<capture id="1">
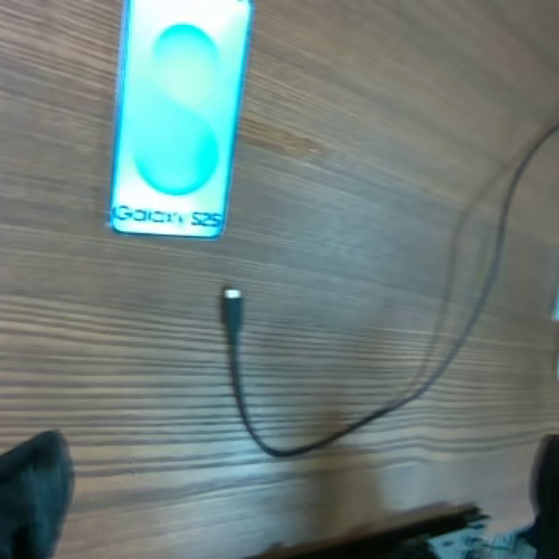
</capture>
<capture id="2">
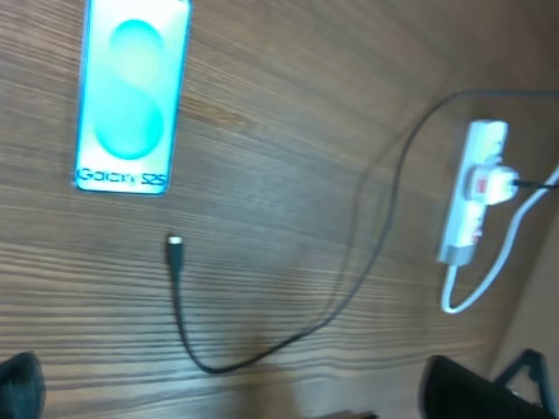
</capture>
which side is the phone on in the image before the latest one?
Left
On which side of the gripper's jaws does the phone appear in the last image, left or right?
Left
